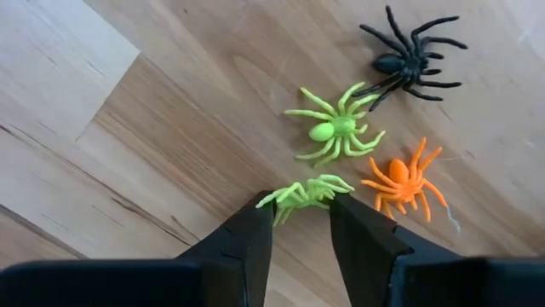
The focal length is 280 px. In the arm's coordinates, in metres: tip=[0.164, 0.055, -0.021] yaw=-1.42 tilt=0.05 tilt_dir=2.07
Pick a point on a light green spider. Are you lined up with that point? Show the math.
Light green spider: at (304, 192)
Spot straight below the gripper: (304, 200)
Error right in the image ≈ -0.001 m
Error up in the image ≈ 0.008 m
Image right, in the arm's axes = (cos(yaw), sin(yaw)) = (cos(-1.42), sin(-1.42)) = (0.150, -0.989)
Image up, in the arm's axes = (-sin(yaw), cos(yaw)) = (0.989, 0.150)
Move = error right * image right + error up * image up = -0.001 * (0.150, -0.989) + 0.008 * (0.989, 0.150) = (0.008, 0.002) m
New position = tip + move = (0.164, 0.055) + (0.008, 0.002) = (0.172, 0.057) m
Distance to move = sqrt(0.008^2 + 0.002^2) = 0.008 m
Lined up (within 0.02 m)? 0.008 < 0.02, so yes
